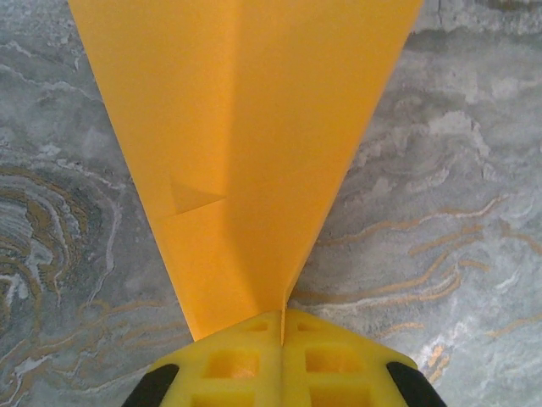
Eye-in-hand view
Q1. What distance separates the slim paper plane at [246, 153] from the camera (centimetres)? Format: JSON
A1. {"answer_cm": 9.6}

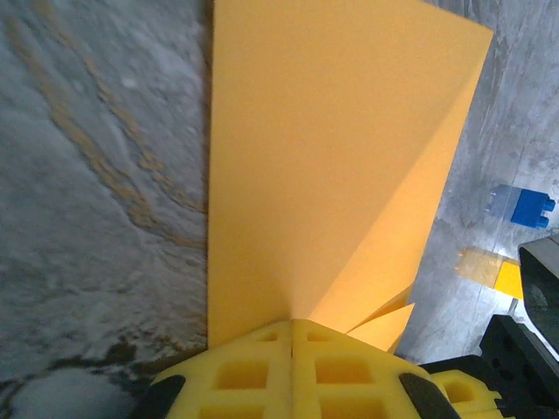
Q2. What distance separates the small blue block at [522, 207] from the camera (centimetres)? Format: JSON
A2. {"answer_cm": 30.4}

